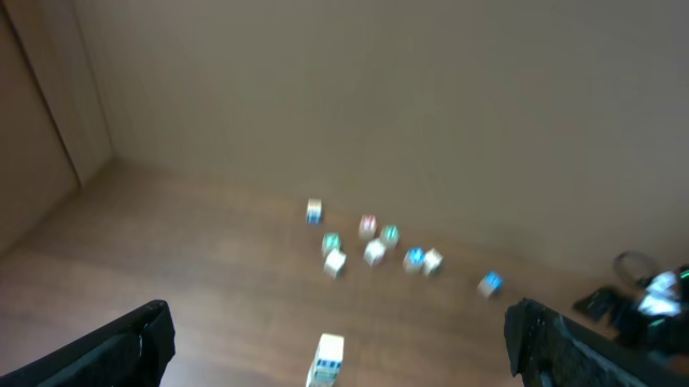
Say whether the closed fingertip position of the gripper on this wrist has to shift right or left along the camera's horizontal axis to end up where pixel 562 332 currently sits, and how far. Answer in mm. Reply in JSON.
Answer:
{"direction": "right", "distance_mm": 48}

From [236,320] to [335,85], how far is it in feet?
1.437

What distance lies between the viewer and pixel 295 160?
0.734 m

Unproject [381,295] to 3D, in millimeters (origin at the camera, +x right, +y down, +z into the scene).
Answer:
(71, 197, 683)

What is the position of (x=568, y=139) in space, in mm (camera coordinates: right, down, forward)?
(394, -98, 610)

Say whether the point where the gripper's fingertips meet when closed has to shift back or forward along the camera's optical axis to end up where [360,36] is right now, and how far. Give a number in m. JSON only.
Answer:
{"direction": "forward", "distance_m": 0.450}

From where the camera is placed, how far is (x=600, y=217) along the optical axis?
2.350 ft

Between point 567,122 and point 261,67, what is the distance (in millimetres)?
533

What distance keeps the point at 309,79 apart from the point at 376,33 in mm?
138

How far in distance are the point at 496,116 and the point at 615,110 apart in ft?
0.597

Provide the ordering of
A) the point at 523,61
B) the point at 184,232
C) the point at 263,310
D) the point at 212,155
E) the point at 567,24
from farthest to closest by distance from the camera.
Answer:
1. the point at 212,155
2. the point at 184,232
3. the point at 263,310
4. the point at 523,61
5. the point at 567,24

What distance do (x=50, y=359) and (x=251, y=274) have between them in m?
0.620

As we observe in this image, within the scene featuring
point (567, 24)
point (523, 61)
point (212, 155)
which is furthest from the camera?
point (212, 155)

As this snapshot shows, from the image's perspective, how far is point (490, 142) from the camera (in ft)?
2.093

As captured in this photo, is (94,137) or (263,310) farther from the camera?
(94,137)

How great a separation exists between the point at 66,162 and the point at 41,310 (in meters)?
0.286

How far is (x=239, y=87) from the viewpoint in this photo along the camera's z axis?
0.637m

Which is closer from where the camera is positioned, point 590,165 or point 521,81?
point 521,81

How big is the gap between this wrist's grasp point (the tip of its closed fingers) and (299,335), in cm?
54.5

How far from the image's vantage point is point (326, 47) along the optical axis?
1.852ft

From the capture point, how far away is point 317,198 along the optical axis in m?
0.802

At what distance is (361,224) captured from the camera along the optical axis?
2.540 ft

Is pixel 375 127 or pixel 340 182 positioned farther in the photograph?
pixel 340 182

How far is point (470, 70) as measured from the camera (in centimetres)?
55.5

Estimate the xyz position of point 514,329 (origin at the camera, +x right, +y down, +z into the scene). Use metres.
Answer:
(0.047, 0.037, 0.096)

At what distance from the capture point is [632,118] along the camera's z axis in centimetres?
56.8

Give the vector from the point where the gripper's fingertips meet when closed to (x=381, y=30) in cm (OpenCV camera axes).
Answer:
(5.7, -28.6, 43.9)
